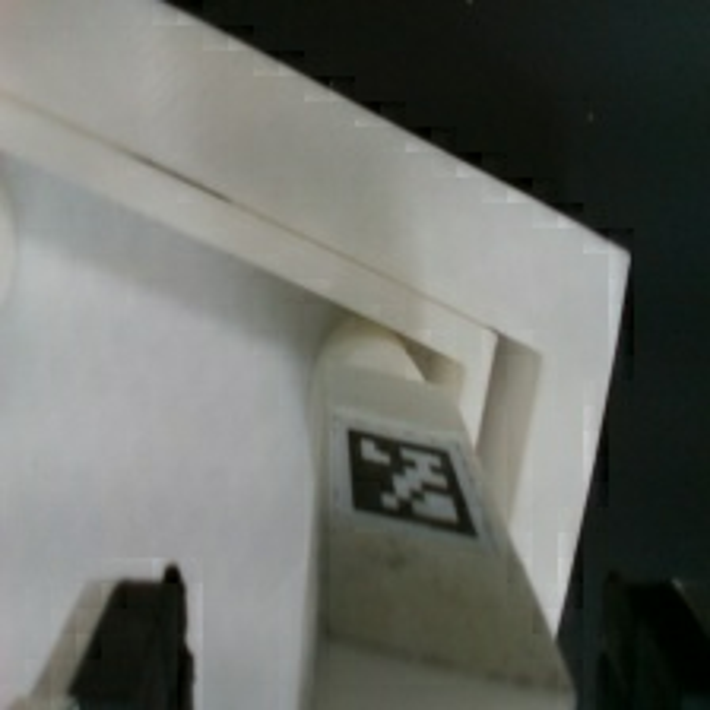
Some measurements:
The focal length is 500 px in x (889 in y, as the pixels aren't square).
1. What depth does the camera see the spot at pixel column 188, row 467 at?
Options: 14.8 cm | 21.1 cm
14.8 cm
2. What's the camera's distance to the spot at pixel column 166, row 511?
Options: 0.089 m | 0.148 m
0.148 m
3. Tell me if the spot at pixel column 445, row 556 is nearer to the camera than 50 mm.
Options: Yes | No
No
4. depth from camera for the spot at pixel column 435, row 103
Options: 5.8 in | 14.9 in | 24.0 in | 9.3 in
5.8 in
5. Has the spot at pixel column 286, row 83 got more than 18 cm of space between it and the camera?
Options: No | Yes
No
